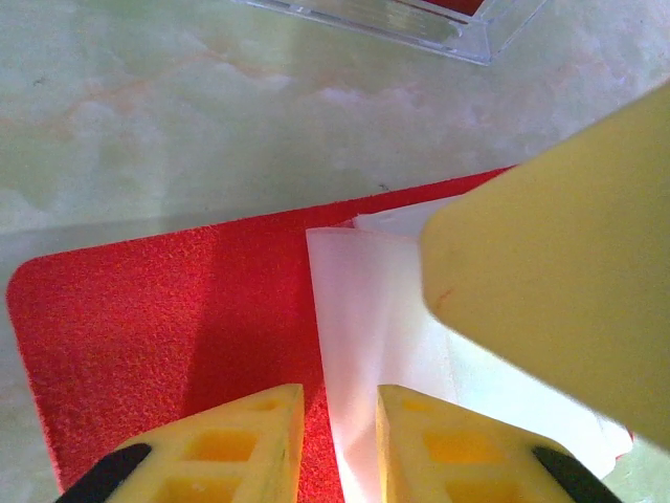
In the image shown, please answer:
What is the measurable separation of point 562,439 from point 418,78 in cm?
12.8

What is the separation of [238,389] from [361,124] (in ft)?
0.277

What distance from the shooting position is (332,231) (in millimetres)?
109

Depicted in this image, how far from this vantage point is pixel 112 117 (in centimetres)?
9.5

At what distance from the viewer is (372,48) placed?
137 mm

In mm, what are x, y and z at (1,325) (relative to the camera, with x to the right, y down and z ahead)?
(-63, 14, 77)

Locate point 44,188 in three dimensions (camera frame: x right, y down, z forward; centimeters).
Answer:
(-6.1, -1.3, 8.5)

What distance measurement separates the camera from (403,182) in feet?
0.427

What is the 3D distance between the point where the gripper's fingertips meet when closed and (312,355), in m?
0.009

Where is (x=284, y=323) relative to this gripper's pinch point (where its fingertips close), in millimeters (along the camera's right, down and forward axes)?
(-13, -13, 3)

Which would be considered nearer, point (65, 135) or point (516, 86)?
point (65, 135)

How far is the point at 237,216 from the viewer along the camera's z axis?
4.05 inches

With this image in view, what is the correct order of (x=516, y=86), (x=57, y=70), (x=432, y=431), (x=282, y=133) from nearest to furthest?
1. (x=432, y=431)
2. (x=57, y=70)
3. (x=282, y=133)
4. (x=516, y=86)

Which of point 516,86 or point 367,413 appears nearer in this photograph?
point 367,413

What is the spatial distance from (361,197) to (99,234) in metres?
0.068

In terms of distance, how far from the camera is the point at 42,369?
3.04 inches

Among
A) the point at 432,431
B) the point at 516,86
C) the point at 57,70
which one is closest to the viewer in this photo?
the point at 432,431

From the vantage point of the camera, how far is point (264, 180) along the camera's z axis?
10.9 cm

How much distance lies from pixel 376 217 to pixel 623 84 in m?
0.186

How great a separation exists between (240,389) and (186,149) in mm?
59

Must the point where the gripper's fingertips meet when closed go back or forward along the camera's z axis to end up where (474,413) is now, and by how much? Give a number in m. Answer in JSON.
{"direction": "back", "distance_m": 0.021}

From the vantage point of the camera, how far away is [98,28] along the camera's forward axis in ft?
0.320

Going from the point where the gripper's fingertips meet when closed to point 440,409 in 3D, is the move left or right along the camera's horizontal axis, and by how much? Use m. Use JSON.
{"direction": "right", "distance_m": 0.019}

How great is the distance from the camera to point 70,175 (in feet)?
0.289

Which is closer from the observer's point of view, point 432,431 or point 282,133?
point 432,431

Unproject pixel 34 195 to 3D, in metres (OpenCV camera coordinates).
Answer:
(-0.062, -0.012, 0.084)
